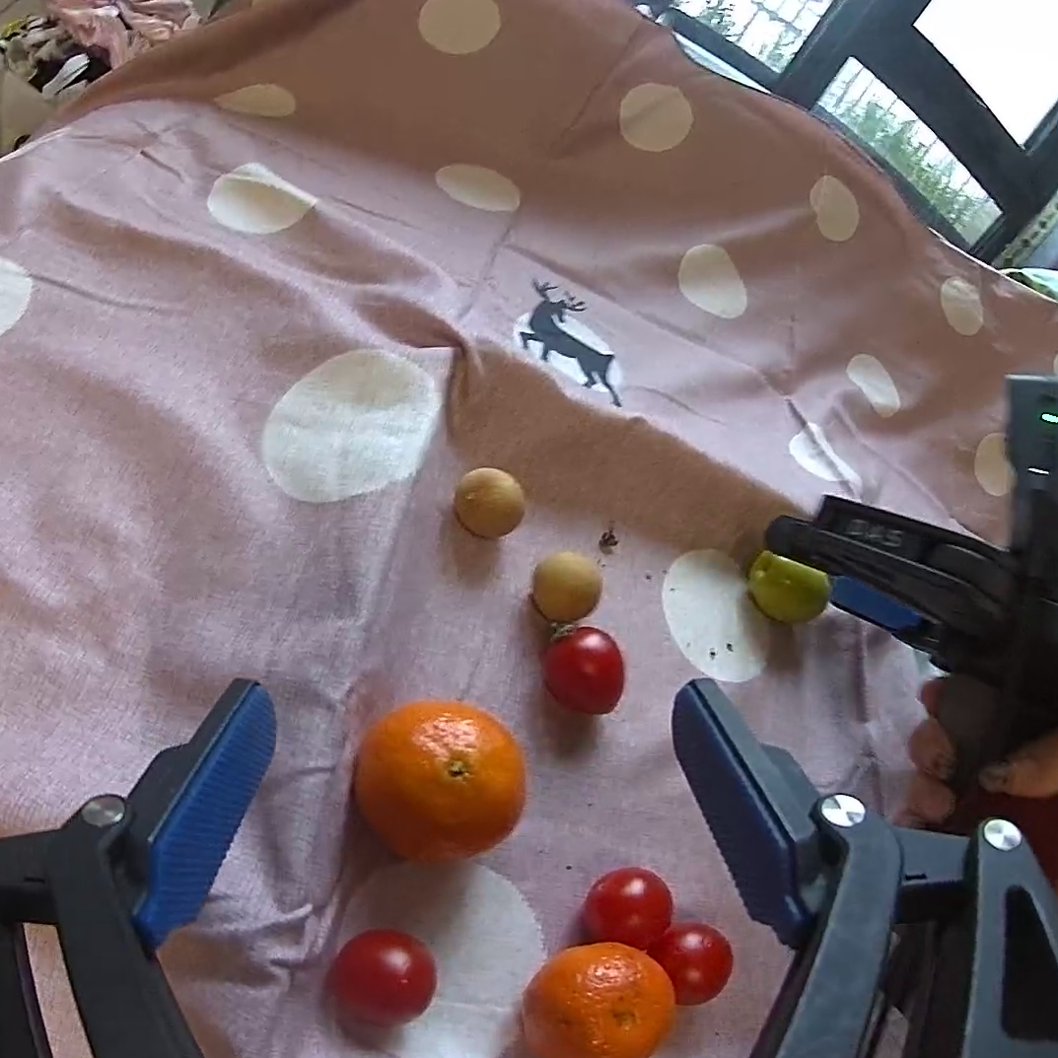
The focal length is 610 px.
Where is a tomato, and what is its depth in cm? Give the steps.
Position in the image: (582, 671)
Opposite edges: (583, 626), (583, 715)
Size in pixels = 715 − 626 = 89 px
Physical size ≈ 3.0 cm
Depth = focal length × physical size / size in pixels = 610 × 3.0 / 89 = 20.6 cm
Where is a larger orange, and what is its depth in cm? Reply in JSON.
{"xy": [440, 776], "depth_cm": 13.5}
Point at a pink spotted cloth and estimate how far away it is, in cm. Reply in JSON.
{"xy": [87, 475], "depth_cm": 17.4}
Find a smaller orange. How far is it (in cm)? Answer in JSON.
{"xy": [599, 1009], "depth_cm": 11.5}
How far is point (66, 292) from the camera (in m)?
0.21
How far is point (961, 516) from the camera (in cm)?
46.5
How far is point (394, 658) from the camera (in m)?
0.18
